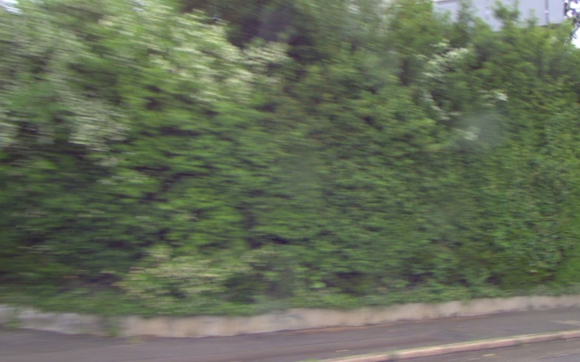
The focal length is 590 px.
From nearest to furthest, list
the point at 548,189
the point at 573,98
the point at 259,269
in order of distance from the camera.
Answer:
the point at 259,269 < the point at 548,189 < the point at 573,98

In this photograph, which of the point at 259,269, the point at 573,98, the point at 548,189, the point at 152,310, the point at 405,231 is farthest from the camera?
the point at 573,98

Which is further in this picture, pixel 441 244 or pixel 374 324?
pixel 441 244

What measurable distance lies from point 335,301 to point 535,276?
5.36 metres

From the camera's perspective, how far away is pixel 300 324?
9289 mm

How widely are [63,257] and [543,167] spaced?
31.6 feet

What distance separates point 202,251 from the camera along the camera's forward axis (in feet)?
28.9

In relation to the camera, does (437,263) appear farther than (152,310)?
Yes

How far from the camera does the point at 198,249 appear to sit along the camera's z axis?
8804 mm

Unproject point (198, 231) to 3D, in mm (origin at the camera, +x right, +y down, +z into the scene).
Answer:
(-1366, 719, 8568)

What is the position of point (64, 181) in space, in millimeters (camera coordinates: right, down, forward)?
(-3268, 2, 8359)

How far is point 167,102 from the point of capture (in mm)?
8694

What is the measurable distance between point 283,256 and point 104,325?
289 cm

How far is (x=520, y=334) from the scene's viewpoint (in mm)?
9101

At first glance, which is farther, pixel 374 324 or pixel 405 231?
pixel 405 231

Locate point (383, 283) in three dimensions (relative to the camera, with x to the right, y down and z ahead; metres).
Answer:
(1.66, 1.76, 10.36)

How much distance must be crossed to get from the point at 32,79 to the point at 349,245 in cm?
561

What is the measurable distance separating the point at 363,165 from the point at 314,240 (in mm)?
1650

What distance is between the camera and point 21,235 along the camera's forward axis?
8536 mm

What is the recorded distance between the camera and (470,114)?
12.0 meters

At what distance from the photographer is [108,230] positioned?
8375 millimetres

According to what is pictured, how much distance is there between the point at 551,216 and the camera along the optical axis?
12.7 m

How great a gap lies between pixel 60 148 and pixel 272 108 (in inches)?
131
